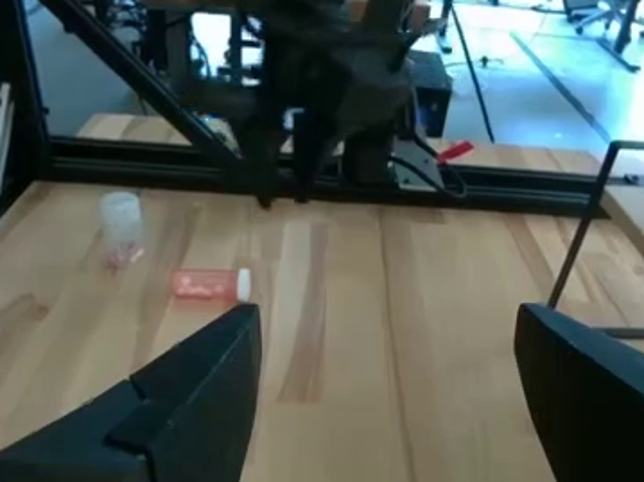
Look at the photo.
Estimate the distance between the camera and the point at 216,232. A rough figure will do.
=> 23 inches.
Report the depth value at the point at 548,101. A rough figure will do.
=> 129 inches.
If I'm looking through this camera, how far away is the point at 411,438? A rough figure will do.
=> 15 inches.
